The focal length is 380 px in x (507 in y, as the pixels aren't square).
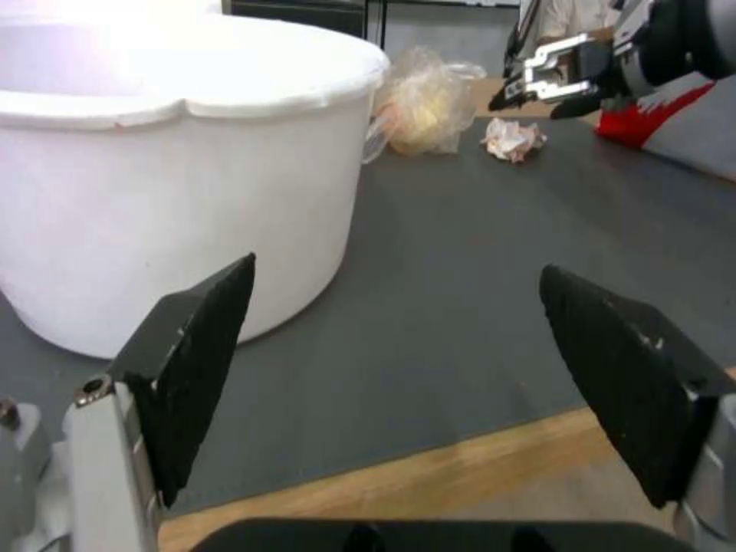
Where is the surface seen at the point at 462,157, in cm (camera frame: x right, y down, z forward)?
(10.6, -10.1, 41.4)

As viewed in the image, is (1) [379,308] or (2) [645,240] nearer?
(1) [379,308]

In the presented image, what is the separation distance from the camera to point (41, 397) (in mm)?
158

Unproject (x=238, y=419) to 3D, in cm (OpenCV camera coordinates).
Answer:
(-5.4, 4.5, 15.8)

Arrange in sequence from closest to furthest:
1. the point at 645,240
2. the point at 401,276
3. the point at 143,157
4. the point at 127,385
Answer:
the point at 127,385 → the point at 143,157 → the point at 401,276 → the point at 645,240

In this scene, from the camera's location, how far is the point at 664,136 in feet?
1.47

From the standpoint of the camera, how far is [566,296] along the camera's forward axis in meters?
0.12

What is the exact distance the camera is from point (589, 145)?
19.40 inches

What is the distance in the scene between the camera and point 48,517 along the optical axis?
67mm

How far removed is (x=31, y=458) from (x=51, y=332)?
0.397 ft

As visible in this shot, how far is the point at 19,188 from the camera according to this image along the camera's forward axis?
123mm

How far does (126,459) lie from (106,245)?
0.09m

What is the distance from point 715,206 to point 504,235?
0.25 meters

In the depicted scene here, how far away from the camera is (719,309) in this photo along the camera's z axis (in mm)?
249

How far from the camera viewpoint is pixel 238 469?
142 mm

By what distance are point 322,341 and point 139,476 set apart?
0.412 feet

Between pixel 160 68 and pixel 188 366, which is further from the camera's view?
pixel 160 68

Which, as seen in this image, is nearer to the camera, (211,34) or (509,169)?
(211,34)

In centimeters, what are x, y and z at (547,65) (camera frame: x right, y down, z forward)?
(18.1, -16.0, 37.1)

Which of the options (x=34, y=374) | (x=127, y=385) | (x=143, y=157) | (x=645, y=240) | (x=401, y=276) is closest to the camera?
(x=127, y=385)

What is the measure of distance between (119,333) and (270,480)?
78 millimetres

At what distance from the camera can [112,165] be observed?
12.1cm

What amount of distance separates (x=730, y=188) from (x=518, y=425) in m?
0.42
